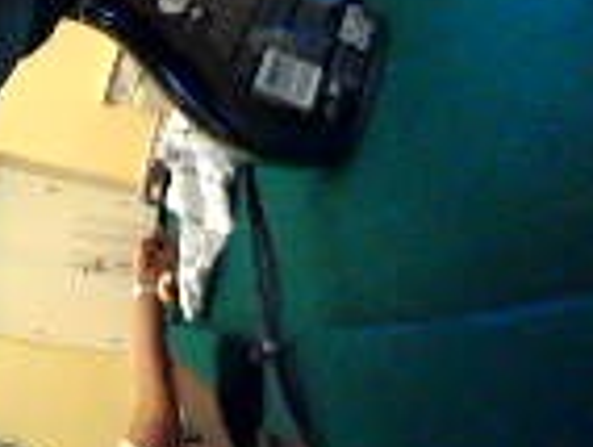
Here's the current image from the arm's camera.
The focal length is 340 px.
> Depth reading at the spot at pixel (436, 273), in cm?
12.7
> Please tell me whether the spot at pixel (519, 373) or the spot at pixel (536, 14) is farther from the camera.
spot at pixel (536, 14)
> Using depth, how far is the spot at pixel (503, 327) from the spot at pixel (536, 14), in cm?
12.1
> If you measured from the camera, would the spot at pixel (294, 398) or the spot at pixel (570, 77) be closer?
spot at pixel (570, 77)
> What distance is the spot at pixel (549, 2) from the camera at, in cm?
8.7
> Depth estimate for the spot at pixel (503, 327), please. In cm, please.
6.2
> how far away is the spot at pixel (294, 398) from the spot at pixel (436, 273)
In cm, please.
8.1
